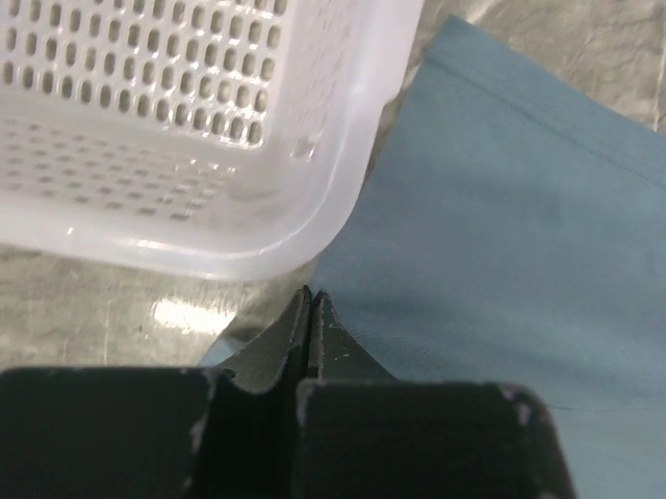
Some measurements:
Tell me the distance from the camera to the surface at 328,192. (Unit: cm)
11.4 cm from the camera.

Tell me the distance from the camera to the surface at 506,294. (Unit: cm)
22.8 cm from the camera.

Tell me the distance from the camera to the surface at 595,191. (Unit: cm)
22.2 cm from the camera.

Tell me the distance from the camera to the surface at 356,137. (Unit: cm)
11.2 cm from the camera.

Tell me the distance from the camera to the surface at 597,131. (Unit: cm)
21.9 cm from the camera.

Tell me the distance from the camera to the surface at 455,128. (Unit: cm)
21.6 cm from the camera.

